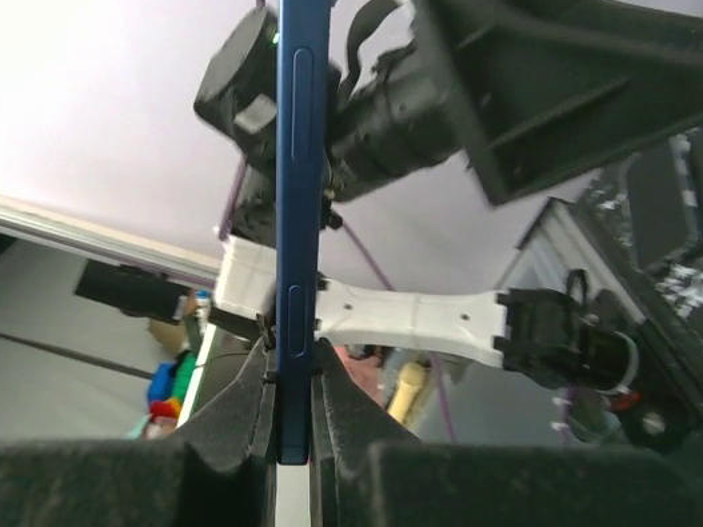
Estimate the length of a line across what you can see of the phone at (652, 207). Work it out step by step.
Actual size ≈ 7.8 cm
Edges: (627, 212), (698, 199)
Size in the image = √((698 - 627)² + (212 - 199)²) = 72 px
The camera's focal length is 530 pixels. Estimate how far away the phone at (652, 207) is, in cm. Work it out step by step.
Distance from the camera = focal length × actual size / size in the image = 530 × 7.8 / 72 = 57.4 cm
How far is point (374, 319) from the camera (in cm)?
53.6
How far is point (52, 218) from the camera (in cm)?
83.6
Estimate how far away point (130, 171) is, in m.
0.786
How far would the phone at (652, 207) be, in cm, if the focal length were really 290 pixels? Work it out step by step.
Distance from the camera = focal length × actual size / size in the image = 290 × 7.8 / 72 = 31.4 cm
